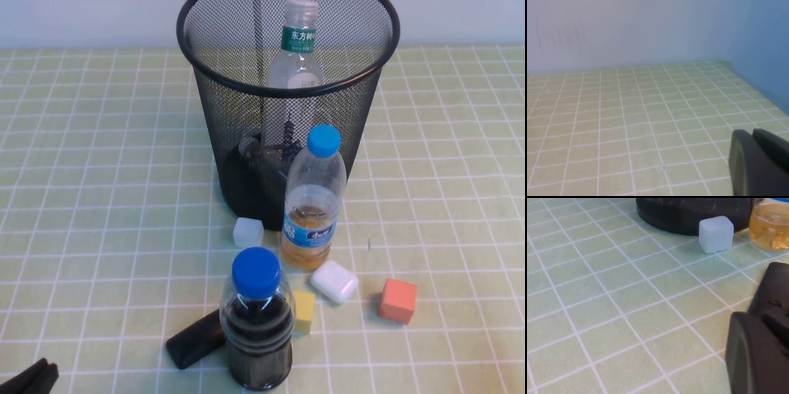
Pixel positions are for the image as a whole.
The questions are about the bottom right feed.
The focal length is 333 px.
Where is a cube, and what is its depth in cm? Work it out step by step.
Pixel: (716, 234)
Endpoints: (712, 217), (720, 251)
Apparent span = √((720 − 712)² + (251 − 217)²) = 35 px
Real span ≈ 4.1 cm
Depth = focal length × real span / apparent span = 333 × 4.1 / 35 = 39.0 cm
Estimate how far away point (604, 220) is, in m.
0.481
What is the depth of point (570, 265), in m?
0.397
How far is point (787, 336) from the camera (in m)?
0.091
